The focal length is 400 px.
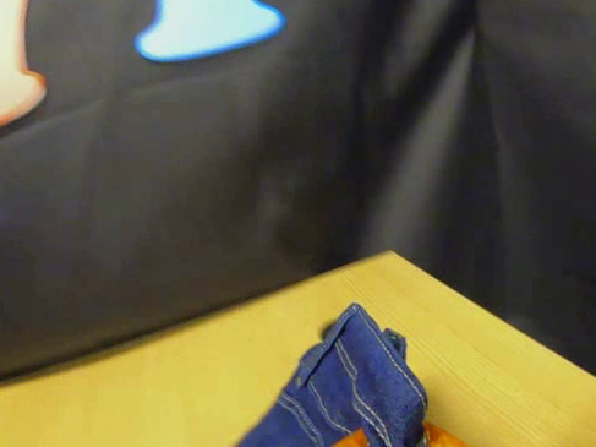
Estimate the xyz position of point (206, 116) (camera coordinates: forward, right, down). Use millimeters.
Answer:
(460, -118, -147)

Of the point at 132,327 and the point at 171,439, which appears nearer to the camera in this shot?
the point at 171,439

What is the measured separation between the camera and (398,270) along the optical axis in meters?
0.598

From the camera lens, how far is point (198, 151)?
1.536 feet

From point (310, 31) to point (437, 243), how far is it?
1.502 ft

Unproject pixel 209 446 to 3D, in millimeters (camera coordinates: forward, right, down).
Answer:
(331, -105, 246)

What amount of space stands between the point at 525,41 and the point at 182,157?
0.585 metres

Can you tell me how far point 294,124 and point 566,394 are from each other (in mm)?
485

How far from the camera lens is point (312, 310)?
0.543 meters

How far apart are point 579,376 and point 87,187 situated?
602 millimetres

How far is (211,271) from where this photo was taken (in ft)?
1.697

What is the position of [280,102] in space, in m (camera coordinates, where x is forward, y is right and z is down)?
(0.491, -0.029, -0.178)

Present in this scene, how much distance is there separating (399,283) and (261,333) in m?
0.220

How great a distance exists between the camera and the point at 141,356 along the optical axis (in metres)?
0.507

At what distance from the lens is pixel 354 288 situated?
57.4cm

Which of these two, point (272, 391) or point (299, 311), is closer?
point (272, 391)

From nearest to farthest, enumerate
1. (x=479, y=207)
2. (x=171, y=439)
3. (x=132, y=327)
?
1. (x=171, y=439)
2. (x=132, y=327)
3. (x=479, y=207)

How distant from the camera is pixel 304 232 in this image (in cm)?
56.0

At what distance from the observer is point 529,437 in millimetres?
247

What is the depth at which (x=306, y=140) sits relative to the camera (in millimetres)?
522

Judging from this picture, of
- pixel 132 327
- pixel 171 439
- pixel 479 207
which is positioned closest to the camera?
pixel 171 439

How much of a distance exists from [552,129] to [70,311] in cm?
81.0
